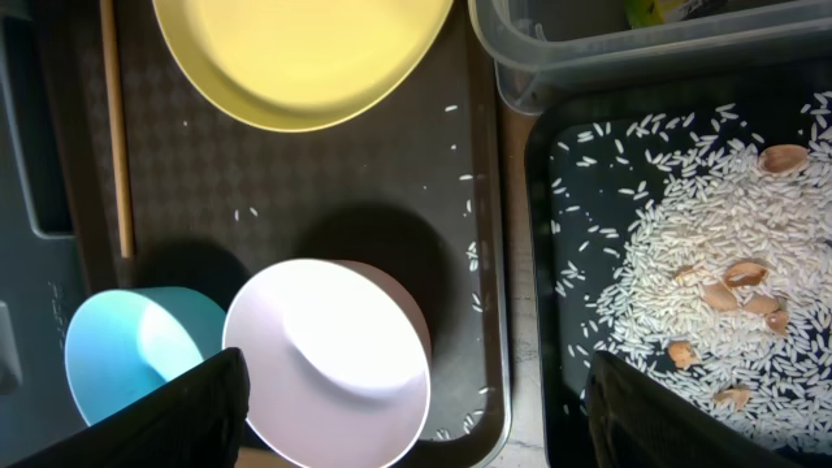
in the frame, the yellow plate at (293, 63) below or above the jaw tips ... above
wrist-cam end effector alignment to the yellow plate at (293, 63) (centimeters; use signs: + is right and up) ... (-7, 6)
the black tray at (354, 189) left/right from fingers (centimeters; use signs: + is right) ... -3
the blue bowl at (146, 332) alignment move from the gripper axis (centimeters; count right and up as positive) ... (-19, -12)
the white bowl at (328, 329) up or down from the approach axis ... down
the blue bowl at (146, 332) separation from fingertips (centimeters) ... 28
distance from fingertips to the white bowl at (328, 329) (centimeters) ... 18
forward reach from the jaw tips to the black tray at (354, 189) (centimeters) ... 16
